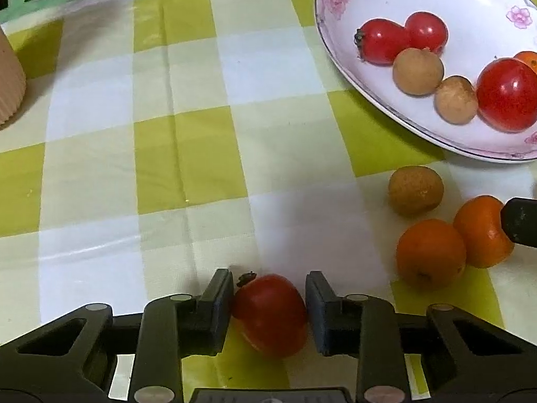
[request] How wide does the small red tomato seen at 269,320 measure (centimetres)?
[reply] 2.7 centimetres
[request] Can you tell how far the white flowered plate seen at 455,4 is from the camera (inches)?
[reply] 9.7 inches
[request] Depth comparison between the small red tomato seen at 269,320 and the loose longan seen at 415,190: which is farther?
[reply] the loose longan
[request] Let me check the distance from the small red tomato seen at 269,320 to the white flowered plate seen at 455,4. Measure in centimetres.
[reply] 25.7 centimetres
